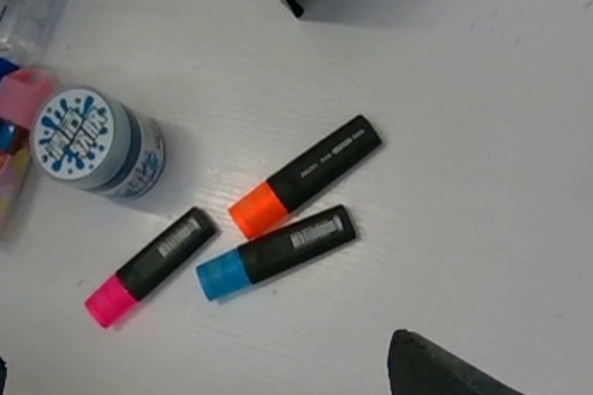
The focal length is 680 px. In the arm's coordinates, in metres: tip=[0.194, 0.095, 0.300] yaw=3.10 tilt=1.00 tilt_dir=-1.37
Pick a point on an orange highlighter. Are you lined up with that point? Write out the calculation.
Orange highlighter: pixel (320, 167)
Going straight down, the gripper lands at: (379, 328)
Offset right in the image ≈ -0.032 m
Offset up in the image ≈ 0.100 m
Image right, in the arm's axes = (cos(yaw), sin(yaw)) = (cos(3.10), sin(3.10)) = (-0.999, 0.042)
Image up, in the arm's axes = (-sin(yaw), cos(yaw)) = (-0.042, -0.999)
Move = offset right · image right + offset up · image up = -0.032 · (-0.999, 0.042) + 0.100 · (-0.042, -0.999) = (0.028, -0.101) m
Target = tip + move = (0.194, 0.095) + (0.028, -0.101) = (0.222, -0.006) m
Length of the move = √(0.028² + (-0.101)²) = 0.105 m
Lined up (within 0.02 m)? 0.105 ≥ 0.02, so no
